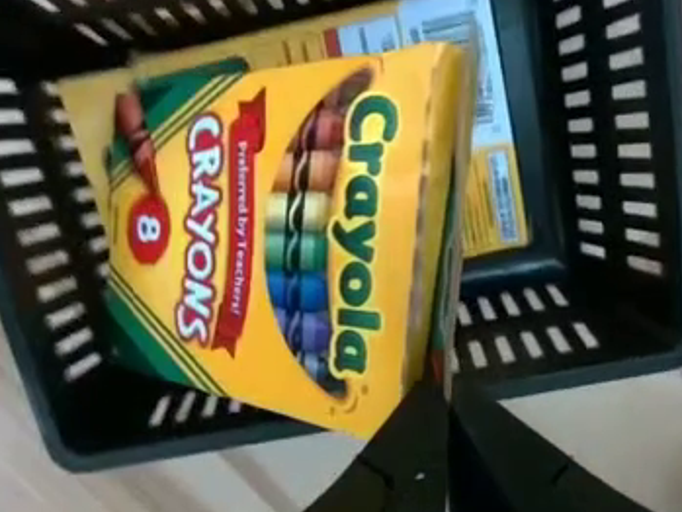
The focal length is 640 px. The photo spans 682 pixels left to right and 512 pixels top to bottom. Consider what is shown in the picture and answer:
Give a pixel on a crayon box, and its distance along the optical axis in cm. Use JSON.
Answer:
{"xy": [276, 237], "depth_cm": 12.6}

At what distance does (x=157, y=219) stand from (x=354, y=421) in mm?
71

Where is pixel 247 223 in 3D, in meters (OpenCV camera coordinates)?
(-0.019, -0.006, 0.132)

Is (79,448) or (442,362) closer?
(442,362)

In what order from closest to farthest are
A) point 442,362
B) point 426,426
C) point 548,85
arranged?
point 426,426, point 442,362, point 548,85

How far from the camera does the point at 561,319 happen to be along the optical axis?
0.164 m

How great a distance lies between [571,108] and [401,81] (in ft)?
0.248

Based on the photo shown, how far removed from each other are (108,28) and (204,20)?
0.074 ft

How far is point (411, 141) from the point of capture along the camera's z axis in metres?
0.108

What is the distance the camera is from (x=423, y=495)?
0.065 meters

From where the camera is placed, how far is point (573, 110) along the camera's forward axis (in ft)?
0.545

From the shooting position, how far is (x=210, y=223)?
0.139 metres

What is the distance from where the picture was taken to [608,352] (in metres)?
0.143

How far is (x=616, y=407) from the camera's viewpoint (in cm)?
19.8

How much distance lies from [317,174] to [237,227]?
2.4 cm

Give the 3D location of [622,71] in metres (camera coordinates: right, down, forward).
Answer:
(0.065, -0.042, 0.144)

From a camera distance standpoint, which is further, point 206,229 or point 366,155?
point 206,229

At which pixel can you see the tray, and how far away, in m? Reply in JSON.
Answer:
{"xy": [618, 337], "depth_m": 0.149}

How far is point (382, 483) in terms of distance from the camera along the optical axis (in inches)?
2.65
